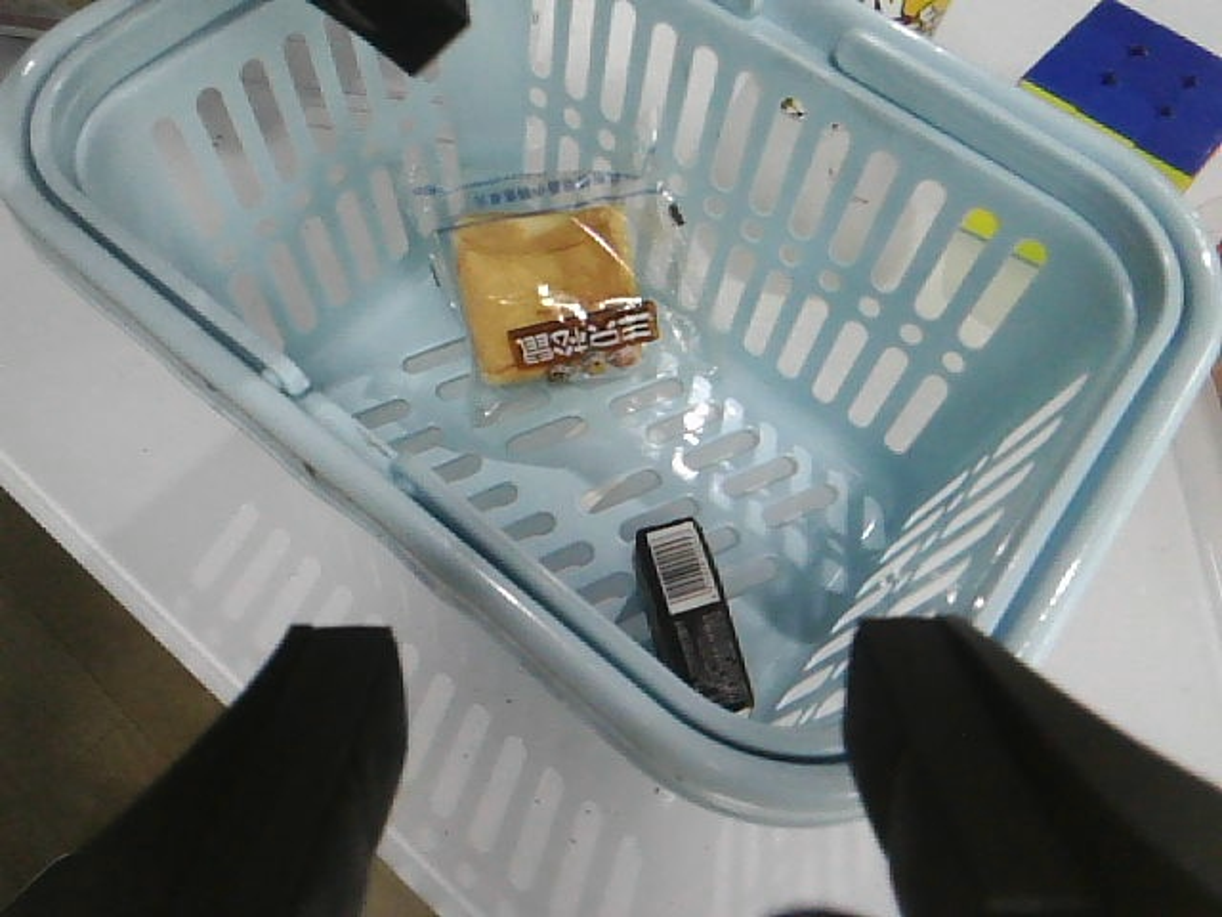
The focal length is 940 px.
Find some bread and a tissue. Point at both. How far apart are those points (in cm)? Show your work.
Bread: pixel (554, 293), depth: about 39.2 cm
Tissue: pixel (692, 616), depth: about 33.6 cm
Offset across the image: about 13.4 cm
Depth offset = 39.2 - 33.6 = 5.6 cm
Distance = sqrt(offset across the image^2 + depth offset^2) = sqrt(13.4^2 + 5.6^2) = 14.5 cm
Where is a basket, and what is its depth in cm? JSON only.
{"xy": [1068, 346], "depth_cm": 30.6}
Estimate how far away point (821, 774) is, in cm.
19.2
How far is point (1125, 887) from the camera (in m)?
0.069
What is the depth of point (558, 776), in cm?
36.8
